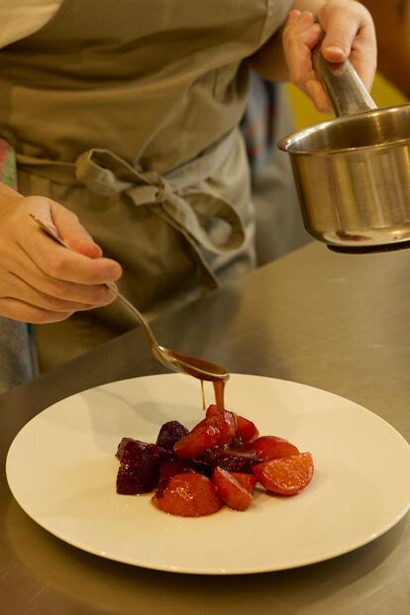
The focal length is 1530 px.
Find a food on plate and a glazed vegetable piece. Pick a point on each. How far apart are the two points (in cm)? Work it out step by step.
Food on plate: pixel (211, 465), depth: about 106.9 cm
Glazed vegetable piece: pixel (188, 496), depth: about 102.7 cm
Offset across the image: about 2.2 cm
Depth offset = 106.9 - 102.7 = 4.2 cm
Distance = sqrt(offset across the image^2 + depth offset^2) = sqrt(2.2^2 + 4.2^2) = 4.7 cm
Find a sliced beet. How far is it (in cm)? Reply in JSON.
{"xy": [230, 460], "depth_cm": 106.3}
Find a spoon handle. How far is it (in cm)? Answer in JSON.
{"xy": [107, 284], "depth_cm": 108.7}
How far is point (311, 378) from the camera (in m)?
1.251
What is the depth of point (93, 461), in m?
1.105
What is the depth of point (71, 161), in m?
1.413
